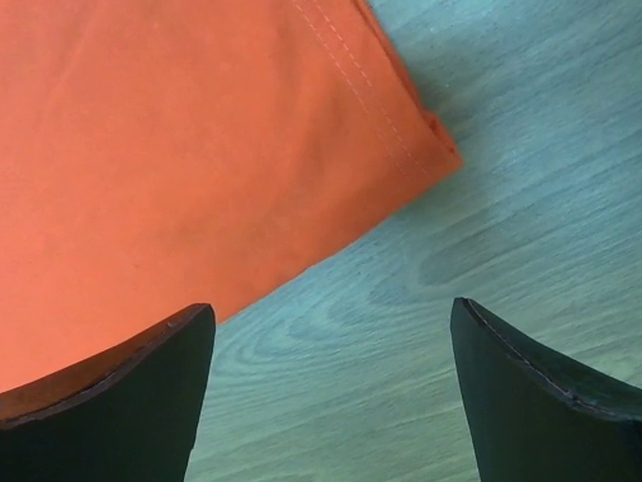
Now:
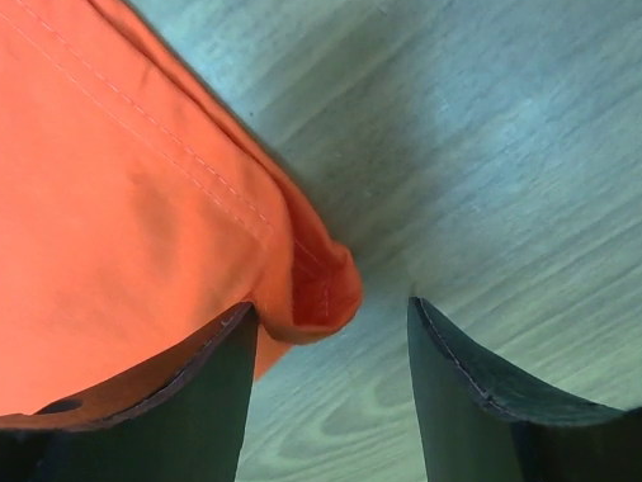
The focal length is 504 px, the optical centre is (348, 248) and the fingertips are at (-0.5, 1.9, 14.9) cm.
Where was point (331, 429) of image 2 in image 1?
[377, 298]
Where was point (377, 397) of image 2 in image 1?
[421, 274]
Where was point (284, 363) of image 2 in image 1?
[349, 244]
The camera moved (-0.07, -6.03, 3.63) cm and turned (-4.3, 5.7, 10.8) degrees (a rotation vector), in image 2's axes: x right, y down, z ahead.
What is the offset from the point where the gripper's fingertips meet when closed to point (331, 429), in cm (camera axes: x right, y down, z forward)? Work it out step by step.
In image 1: (377, 298)
Lens distortion: small
With the camera's turn undone = (377, 298) rotated by (4.3, -5.7, -10.8) degrees = (332, 259)
Shift in y = 259 − 429 = -170 px
Pixels from centre = 259 − 248 = 11 px
Depth = (focal length × move down − pixels from centre × move ahead) ÷ shift = (504 × (-6.03) − 11 × 3.63) ÷ (-170) = (-3039.12 − 39.93) ÷ (-170) = -3079.05 ÷ (-170) = 18.1 cm
Right of the camera = (x − centre x) × depth ÷ focal length = (331 − 348) × 18.1 ÷ 504 = -0.6 cm
Down from the camera = (y − centre y) × depth ÷ focal length = (429 − 248) × 18.1 ÷ 504 = 6.5 cm
From the fingertips = (right, down, depth) − fingertips = (-0.6, 6.5, 18.1) − (-0.5, 1.9, 14.9) = (-0.1, 4.6, 3.2) cm
Between the fingers? no
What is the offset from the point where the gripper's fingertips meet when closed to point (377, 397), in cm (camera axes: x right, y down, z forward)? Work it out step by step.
In image 1: (421, 274)
Lens distortion: small
With the camera's turn undone = (421, 274) rotated by (4.3, -5.7, -10.8) degrees = (371, 227)
Shift in y = 227 − 397 = -170 px
Pixels from centre = 227 − 248 = -21 px
Depth = (focal length × move down − pixels from centre × move ahead) ÷ shift = (504 × (-6.03) − (-21) × 3.63) ÷ (-170) = (-3039.12 − (-76.23)) ÷ (-170) = -2962.89 ÷ (-170) = 17.4 cm
Right of the camera = (x − centre x) × depth ÷ focal length = (377 − 348) × 17.4 ÷ 504 = 1.0 cm
Down from the camera = (y − centre y) × depth ÷ focal length = (397 − 248) × 17.4 ÷ 504 = 5.1 cm
From the fingertips = (right, down, depth) − fingertips = (1.0, 5.1, 17.4) − (-0.5, 1.9, 14.9) = (1.5, 3.2, 2.5) cm
Between the fingers? no
